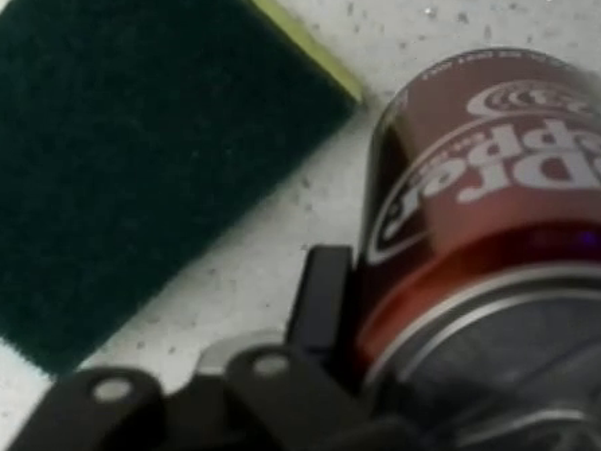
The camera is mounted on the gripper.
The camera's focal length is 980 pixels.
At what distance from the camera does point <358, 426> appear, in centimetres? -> In camera coordinates, point <358, 426> has a depth of 10.8 cm.
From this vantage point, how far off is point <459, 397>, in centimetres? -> From where the picture was taken, point <459, 397> is about 13.4 cm away.
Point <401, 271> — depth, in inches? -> In camera coordinates, point <401, 271> has a depth of 5.5 in.
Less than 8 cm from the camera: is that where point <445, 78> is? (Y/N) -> N
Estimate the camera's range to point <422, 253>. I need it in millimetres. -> The distance between the lens and point <422, 253> is 138 mm.
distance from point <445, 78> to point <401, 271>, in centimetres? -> The segment joining point <445, 78> and point <401, 271> has a length of 7.1 cm.
